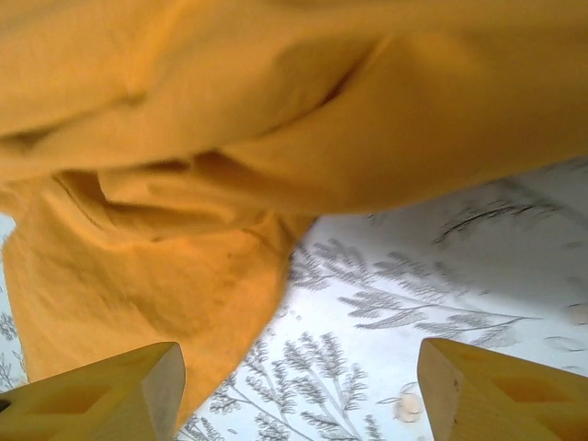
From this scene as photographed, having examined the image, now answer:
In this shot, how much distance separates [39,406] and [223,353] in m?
0.109

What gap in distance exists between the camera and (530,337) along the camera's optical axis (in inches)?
5.29

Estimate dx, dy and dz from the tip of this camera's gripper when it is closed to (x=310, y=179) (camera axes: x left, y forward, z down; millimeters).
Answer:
(-4, 46, -51)

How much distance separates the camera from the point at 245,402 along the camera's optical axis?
0.178 meters

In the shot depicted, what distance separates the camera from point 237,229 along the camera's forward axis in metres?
0.162

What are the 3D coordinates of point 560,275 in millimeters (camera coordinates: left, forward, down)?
(-96, 129, 20)

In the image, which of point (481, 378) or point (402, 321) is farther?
point (402, 321)

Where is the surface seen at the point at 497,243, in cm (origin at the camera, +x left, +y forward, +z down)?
(-7.6, 13.5, 0.9)

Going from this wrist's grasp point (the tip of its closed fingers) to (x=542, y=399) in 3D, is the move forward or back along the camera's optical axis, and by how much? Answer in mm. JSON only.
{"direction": "back", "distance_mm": 24}

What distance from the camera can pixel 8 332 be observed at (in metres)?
0.232

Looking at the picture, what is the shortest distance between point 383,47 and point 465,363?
105 millimetres

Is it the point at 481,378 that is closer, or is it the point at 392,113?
the point at 481,378

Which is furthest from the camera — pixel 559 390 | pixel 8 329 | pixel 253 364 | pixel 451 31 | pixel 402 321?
pixel 8 329

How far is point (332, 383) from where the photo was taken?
0.532 ft

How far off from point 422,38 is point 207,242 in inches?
4.81

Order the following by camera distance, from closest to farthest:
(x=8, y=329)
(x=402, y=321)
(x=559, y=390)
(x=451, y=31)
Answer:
(x=559, y=390), (x=451, y=31), (x=402, y=321), (x=8, y=329)

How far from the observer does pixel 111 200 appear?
6.26 inches

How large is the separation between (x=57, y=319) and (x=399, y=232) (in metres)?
0.172

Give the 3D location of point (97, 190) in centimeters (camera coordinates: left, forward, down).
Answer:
(9.1, 16.3, -1.4)

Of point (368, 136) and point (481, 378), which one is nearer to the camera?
point (481, 378)

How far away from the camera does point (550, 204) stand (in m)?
0.128

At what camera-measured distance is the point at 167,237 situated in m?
0.166

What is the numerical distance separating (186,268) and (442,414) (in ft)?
0.418

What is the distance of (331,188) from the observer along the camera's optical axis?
13.9 cm

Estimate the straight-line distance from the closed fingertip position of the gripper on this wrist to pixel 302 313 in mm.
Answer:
71

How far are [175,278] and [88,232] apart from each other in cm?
4.7

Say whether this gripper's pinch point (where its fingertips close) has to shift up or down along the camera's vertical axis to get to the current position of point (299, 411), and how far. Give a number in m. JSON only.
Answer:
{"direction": "down", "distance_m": 0.055}
